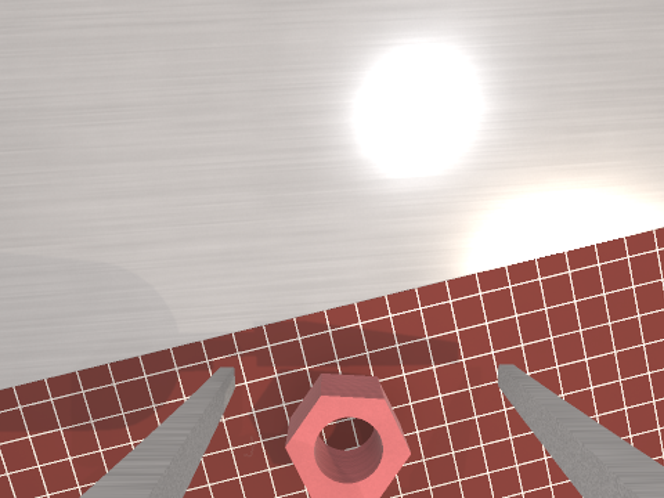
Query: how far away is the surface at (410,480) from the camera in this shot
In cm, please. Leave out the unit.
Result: 16.3
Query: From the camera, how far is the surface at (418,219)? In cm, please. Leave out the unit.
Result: 15.6
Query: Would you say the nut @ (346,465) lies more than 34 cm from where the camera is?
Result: no
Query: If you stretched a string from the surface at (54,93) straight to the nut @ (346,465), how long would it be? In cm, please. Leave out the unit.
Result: 17.6
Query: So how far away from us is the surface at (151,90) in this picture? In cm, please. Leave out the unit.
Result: 15.0
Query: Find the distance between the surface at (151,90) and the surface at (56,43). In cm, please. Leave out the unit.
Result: 3.7
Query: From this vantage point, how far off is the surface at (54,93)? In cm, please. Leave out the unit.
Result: 15.0
